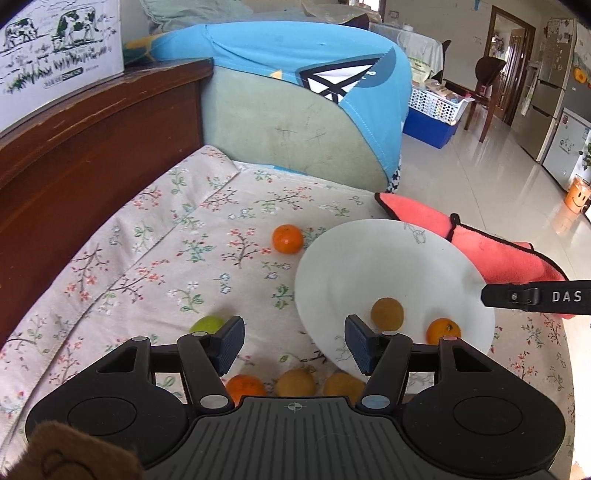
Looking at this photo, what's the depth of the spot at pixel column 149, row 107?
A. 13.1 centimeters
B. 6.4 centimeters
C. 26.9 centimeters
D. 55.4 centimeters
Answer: C. 26.9 centimeters
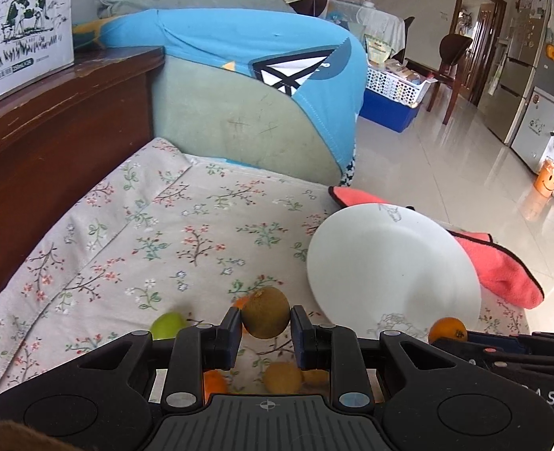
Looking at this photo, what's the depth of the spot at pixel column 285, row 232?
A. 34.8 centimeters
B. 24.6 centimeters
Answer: A. 34.8 centimeters
